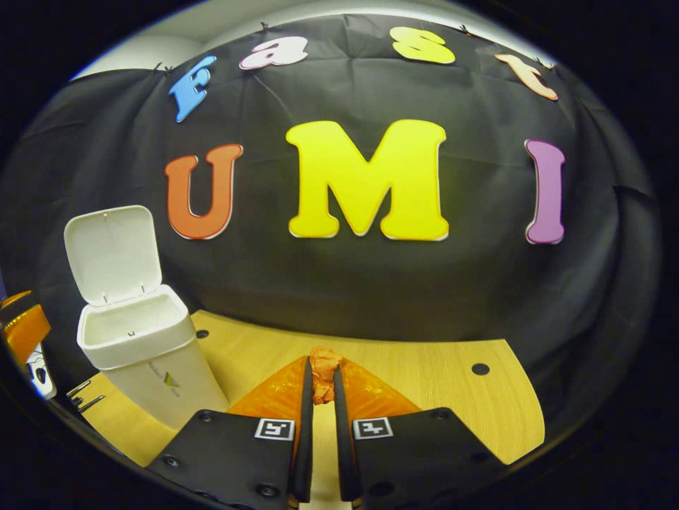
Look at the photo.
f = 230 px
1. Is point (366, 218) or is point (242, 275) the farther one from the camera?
Between point (242, 275) and point (366, 218), the one that lies farther from the camera is point (242, 275).
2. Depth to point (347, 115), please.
The depth at point (347, 115) is 42.1 cm.
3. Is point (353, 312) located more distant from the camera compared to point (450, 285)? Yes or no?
Yes.
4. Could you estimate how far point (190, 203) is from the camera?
From where the picture was taken, point (190, 203) is about 53.2 cm away.
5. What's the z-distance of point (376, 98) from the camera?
The estimated depth of point (376, 98) from the camera is 39.8 cm.
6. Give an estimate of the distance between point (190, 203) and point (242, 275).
The estimated distance from point (242, 275) to point (190, 203) is 28.5 cm.
